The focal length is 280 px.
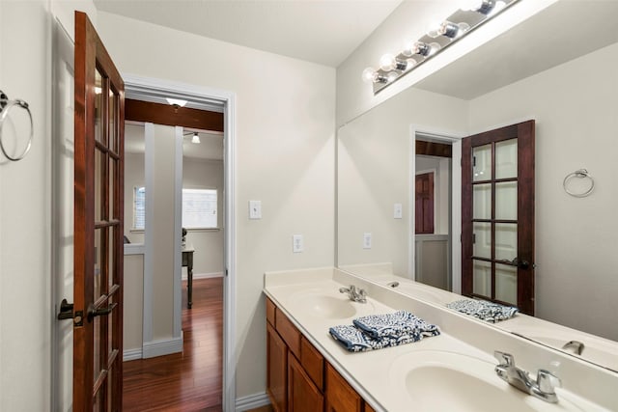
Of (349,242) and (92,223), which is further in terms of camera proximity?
(349,242)

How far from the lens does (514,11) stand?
969 millimetres

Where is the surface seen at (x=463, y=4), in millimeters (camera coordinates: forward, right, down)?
(1124, 626, -815)

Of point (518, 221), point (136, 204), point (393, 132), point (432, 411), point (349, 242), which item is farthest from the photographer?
point (136, 204)

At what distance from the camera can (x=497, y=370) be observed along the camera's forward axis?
87 cm

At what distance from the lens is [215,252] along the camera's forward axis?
5.80 m

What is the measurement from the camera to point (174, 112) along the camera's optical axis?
2.65m

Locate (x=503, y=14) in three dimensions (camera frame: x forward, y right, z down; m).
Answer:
(1.00, 0.70, -0.69)

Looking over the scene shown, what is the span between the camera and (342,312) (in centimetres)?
166

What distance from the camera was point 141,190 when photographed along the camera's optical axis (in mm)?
5223

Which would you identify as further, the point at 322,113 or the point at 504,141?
the point at 322,113

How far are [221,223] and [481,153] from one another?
548 centimetres

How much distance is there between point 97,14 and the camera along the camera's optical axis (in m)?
1.53

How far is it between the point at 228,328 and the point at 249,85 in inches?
63.7

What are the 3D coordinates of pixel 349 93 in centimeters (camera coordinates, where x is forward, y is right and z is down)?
(198, 29, -80)

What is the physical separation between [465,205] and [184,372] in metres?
2.49

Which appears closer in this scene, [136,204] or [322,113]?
[322,113]

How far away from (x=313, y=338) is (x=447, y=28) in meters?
1.42

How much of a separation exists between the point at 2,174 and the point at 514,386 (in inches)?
62.8

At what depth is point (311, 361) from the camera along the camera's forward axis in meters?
1.20

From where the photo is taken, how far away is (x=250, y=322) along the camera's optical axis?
188cm

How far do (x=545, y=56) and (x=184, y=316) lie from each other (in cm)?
406

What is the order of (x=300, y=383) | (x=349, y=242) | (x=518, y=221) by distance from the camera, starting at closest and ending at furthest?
(x=518, y=221)
(x=300, y=383)
(x=349, y=242)
